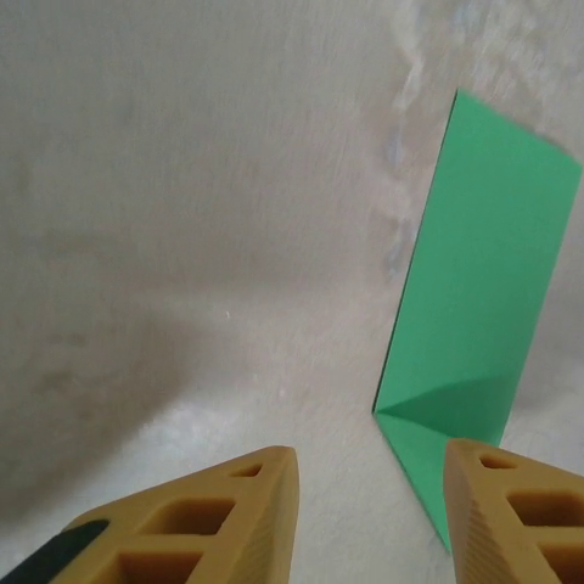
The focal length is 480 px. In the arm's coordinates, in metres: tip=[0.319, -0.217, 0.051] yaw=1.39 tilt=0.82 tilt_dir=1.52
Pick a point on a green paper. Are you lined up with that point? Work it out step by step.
Green paper: pixel (501, 197)
Going straight down, the gripper lands at: (265, 395)
Gap right in the image ≈ 0.101 m
Gap up in the image ≈ 0.037 m
Image right, in the arm's axes = (cos(yaw), sin(yaw)) = (cos(1.39), sin(1.39)) = (0.180, 0.984)
Image up, in the arm's axes = (-sin(yaw), cos(yaw)) = (-0.984, 0.180)
Move = gap right × image right + gap up × image up = 0.101 × (0.180, 0.984) + 0.037 × (-0.984, 0.180) = (-0.018, 0.106) m
Goal = tip + move = (0.319, -0.217) + (-0.018, 0.106) = (0.301, -0.111) m
Length of the move = √((-0.018)² + 0.106²) = 0.108 m
Lined up (within 0.02 m)? 0.108 ≥ 0.02, so no
